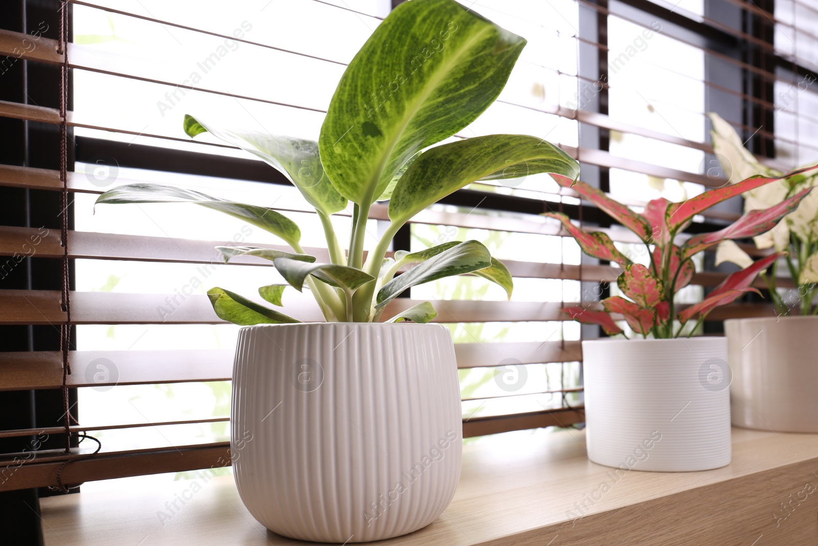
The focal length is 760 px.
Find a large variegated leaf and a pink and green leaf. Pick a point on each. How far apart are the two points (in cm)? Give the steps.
Large variegated leaf: at (204, 200), depth ≈ 47.9 cm
Pink and green leaf: at (730, 288), depth ≈ 69.0 cm
Gap across the image ≈ 42.6 cm
Depth gap = 69.0 − 47.9 = 21.1 cm
Distance = √(gap across the image² + depth gap²) = √(42.6² + 21.1²) = 47.5 cm
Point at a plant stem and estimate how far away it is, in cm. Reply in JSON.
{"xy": [372, 270], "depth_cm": 50.2}
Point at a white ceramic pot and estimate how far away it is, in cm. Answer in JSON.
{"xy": [658, 402], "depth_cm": 64.1}
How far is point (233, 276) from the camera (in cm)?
65.2
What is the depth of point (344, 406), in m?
0.453
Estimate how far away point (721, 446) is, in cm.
65.0
